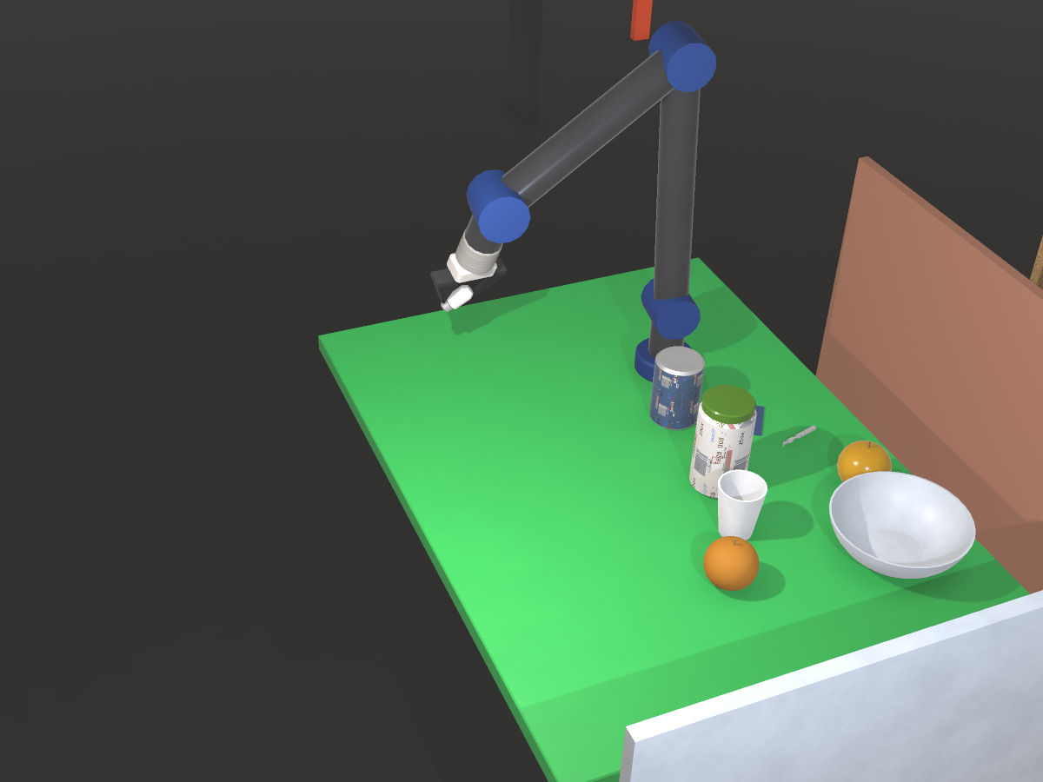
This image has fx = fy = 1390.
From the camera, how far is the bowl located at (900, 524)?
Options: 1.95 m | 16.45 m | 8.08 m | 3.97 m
1.95 m
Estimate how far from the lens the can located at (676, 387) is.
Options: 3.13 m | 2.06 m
2.06 m
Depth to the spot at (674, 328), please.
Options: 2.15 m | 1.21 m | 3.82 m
2.15 m
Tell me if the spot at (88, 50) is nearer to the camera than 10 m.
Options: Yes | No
Yes
